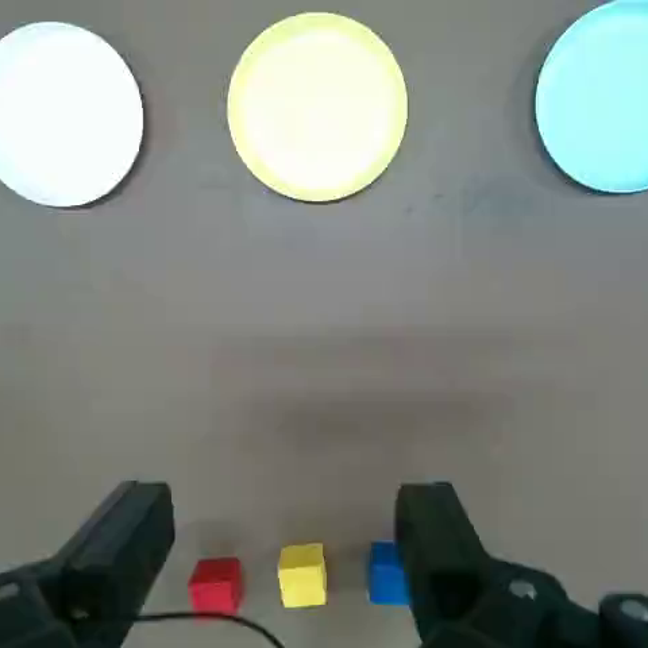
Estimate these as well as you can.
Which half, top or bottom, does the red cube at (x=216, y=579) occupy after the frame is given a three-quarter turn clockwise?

Bottom

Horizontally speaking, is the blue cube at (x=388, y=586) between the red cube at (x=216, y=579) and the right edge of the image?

Yes

